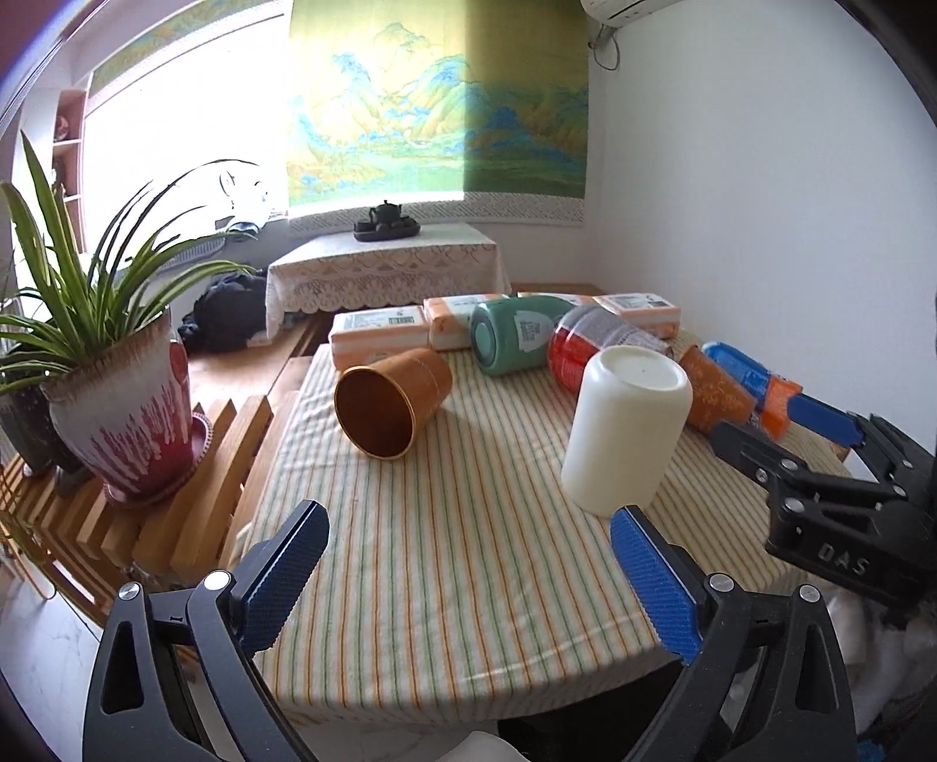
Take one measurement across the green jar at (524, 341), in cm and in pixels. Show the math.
True size ~ 7.4 cm
Edge pixels: (519, 296), (528, 368)
Apparent size = sqrt((528 - 519)**2 + (368 - 296)**2) = 73 px
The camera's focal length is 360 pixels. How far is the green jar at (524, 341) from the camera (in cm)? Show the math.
Depth = focal length * true size / apparent size = 360 * 7.4 / 73 = 36.5 cm
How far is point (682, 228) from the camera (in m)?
1.073
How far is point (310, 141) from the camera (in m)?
1.234
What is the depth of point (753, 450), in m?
0.118
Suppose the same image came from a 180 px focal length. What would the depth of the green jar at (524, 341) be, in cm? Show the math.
Depth = focal length * true size / apparent size = 180 * 7.4 / 73 = 18.2 cm
